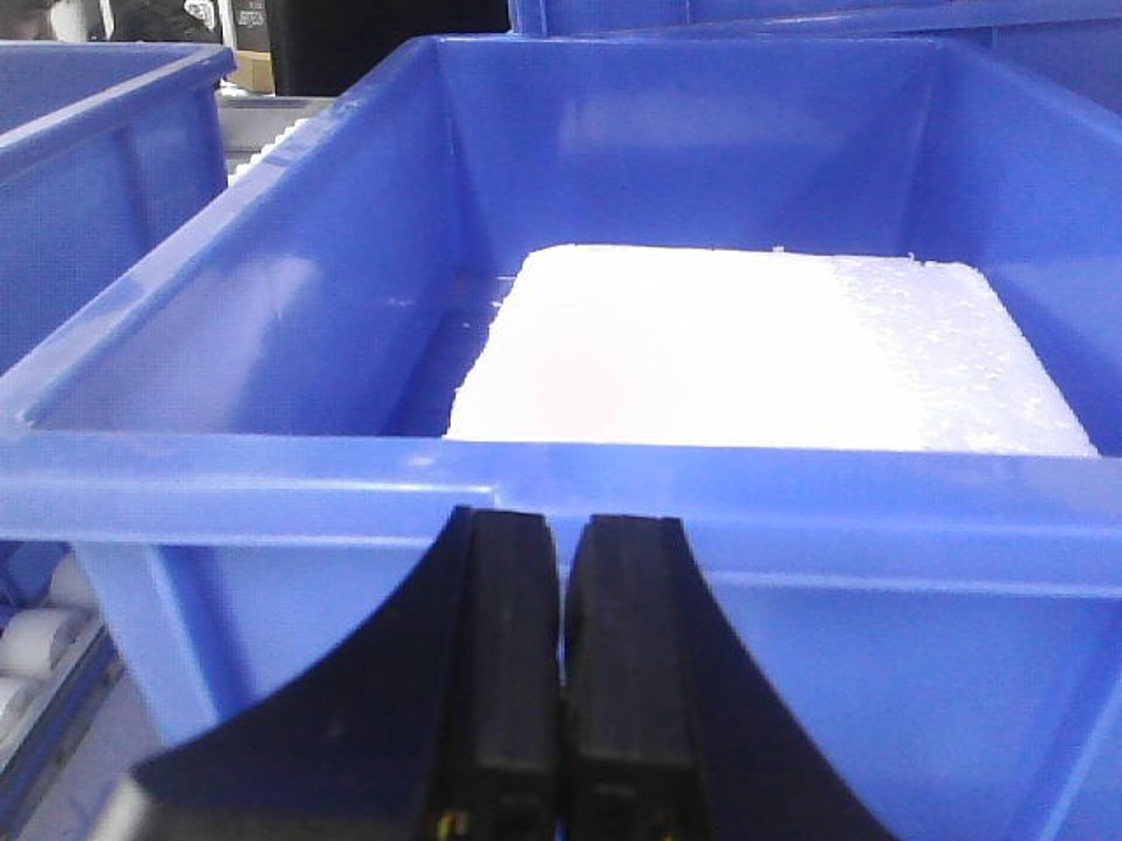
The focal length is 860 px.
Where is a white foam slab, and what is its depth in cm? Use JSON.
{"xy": [754, 360], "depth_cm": 37.9}
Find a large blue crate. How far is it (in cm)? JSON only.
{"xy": [577, 507], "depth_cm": 14.5}
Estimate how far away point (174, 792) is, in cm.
6.0
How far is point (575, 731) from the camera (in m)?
0.080
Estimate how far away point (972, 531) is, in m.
0.145
